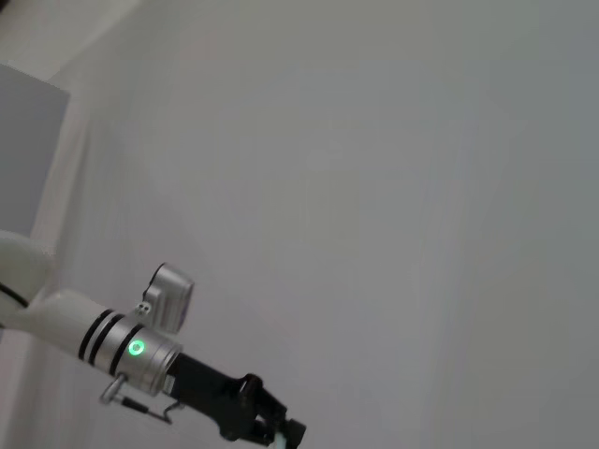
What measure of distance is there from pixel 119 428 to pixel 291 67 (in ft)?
2.387

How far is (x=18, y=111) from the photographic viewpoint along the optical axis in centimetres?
197.1

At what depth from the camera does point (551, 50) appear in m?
0.631

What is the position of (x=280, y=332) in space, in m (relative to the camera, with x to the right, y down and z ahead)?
(-0.037, 0.154, 0.814)

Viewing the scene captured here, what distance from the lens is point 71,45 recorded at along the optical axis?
210.9 centimetres

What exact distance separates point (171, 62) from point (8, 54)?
2.012 metres

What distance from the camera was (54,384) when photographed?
1322 millimetres

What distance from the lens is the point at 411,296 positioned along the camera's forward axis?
2.195ft

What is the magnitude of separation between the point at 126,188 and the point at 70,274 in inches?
11.43

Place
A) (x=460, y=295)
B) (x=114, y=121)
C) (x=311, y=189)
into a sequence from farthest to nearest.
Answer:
(x=114, y=121) > (x=311, y=189) > (x=460, y=295)

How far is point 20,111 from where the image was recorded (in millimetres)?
1976

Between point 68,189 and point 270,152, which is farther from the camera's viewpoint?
point 68,189

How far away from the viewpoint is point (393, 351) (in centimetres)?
66.3

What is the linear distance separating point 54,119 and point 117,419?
1.354 meters

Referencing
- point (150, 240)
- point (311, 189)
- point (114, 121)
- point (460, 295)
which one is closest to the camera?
point (460, 295)

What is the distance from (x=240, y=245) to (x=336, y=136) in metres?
0.251

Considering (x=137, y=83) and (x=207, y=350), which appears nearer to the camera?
(x=207, y=350)

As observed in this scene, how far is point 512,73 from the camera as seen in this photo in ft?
2.168

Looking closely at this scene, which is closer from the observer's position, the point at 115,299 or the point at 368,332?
the point at 368,332

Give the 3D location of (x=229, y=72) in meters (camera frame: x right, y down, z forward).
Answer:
(-0.155, -0.314, 1.163)

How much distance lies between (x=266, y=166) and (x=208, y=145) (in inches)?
8.81

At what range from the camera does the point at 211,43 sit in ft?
4.151

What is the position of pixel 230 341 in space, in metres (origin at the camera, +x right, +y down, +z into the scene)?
(-0.118, 0.183, 0.891)
